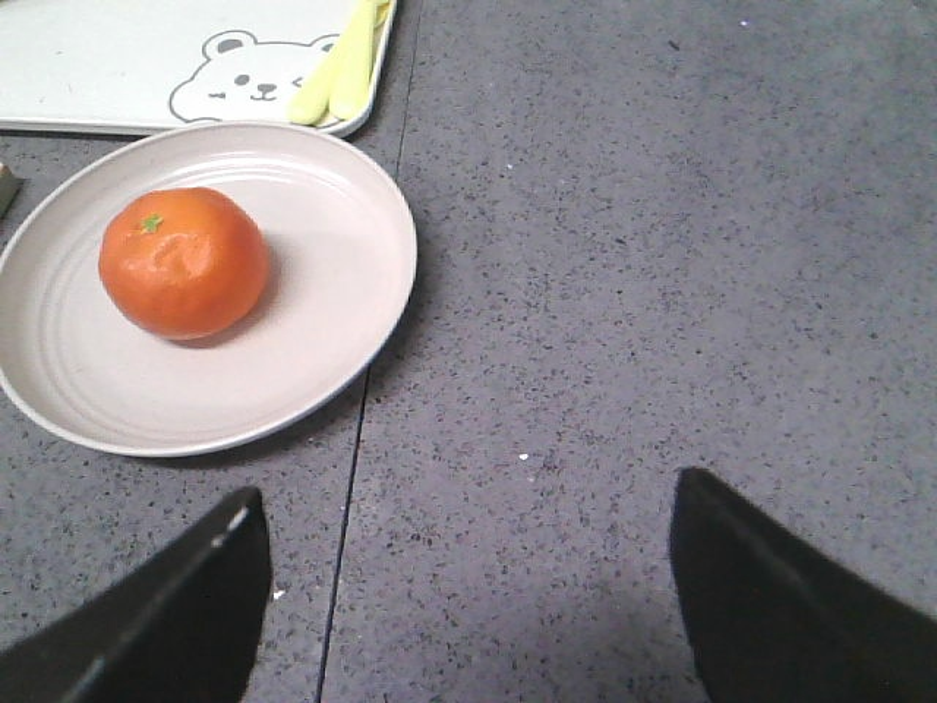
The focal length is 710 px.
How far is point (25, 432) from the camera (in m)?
0.32
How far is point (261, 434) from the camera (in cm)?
28.3
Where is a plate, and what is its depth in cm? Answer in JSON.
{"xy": [109, 387], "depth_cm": 32.6}
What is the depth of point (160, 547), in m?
0.29
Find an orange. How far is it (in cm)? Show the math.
Position in the image: (183, 262)
Edge pixels: (127, 206), (239, 318)
Span in the image = sqrt((239 - 127)**2 + (318 - 206)**2) = 158 px
Actual span ~ 6.8 cm
Distance = focal length * actual span / span in the image = 710 * 6.8 / 158 = 30.6 cm
